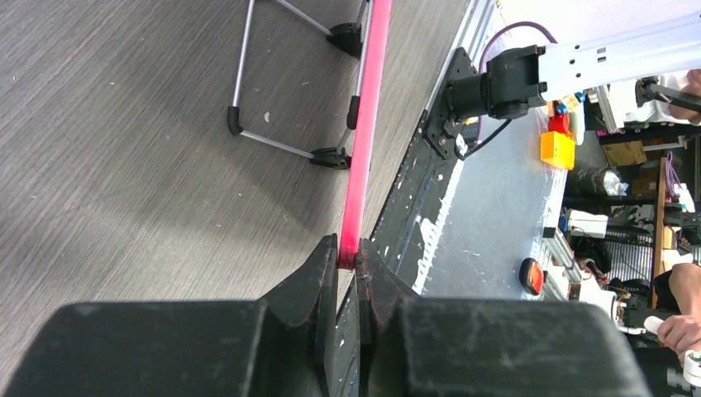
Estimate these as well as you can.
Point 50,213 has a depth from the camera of 24.0 centimeters.
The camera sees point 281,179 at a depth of 36.5 centimeters.
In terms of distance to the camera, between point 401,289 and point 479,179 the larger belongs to point 479,179.
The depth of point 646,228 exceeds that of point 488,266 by 234.4 centimeters.
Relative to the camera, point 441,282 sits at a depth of 55.0 centimeters.
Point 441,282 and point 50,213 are 47.8 centimeters apart.
